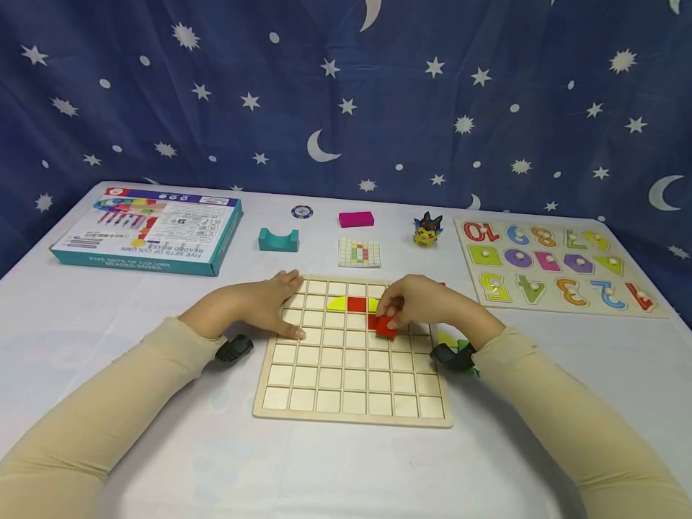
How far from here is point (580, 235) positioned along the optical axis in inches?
25.93

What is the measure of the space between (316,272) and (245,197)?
24.3 centimetres

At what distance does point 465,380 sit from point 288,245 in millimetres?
332

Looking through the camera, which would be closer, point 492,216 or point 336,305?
point 336,305

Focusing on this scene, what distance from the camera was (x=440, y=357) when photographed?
1.324 feet

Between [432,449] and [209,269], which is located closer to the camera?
[432,449]

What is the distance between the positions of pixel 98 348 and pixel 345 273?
336mm

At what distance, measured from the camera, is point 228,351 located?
0.390 metres

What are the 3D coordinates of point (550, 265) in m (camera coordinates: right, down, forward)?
(0.349, 0.011, 0.587)

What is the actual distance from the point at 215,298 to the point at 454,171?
0.482 metres

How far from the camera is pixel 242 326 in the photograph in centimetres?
42.4

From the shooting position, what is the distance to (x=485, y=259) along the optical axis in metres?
0.579

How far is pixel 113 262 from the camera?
0.492 m

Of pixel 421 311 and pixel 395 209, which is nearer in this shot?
pixel 421 311

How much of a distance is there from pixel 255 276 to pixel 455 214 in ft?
1.350

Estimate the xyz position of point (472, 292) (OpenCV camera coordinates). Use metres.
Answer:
(0.194, 0.057, 0.529)

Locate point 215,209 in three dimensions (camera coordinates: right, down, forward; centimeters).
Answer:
(-21.6, -9.1, 56.9)

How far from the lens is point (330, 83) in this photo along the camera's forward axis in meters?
0.504

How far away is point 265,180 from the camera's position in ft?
2.123

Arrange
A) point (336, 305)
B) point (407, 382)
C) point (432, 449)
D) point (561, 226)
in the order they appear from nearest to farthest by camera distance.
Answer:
point (432, 449) → point (407, 382) → point (336, 305) → point (561, 226)

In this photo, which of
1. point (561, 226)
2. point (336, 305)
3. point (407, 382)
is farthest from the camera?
point (561, 226)

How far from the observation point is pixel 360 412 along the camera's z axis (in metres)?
0.385

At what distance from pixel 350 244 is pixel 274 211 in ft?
0.529
